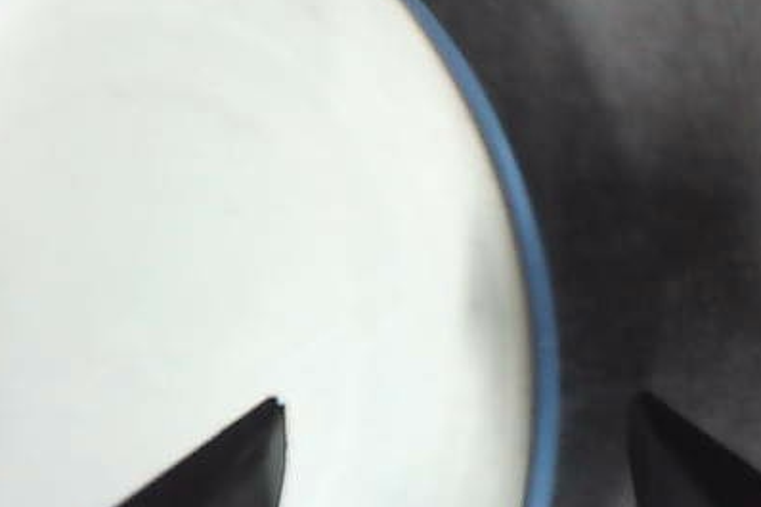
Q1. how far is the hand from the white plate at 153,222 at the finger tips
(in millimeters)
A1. 98

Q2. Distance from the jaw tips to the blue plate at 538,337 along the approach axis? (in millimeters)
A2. 13

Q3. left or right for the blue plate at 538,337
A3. right

